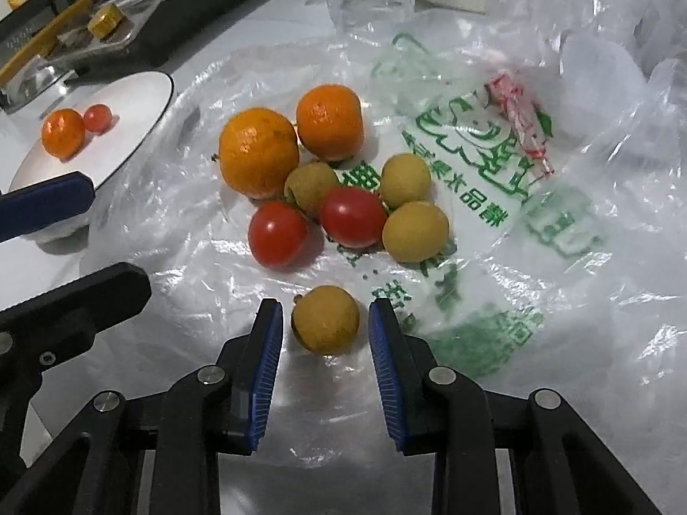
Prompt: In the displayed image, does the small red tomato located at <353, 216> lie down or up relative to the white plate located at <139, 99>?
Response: Down

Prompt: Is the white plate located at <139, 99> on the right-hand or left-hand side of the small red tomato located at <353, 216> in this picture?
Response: Left

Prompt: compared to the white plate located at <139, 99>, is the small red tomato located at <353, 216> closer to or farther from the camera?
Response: Closer

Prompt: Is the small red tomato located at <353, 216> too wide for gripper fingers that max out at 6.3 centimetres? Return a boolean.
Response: False

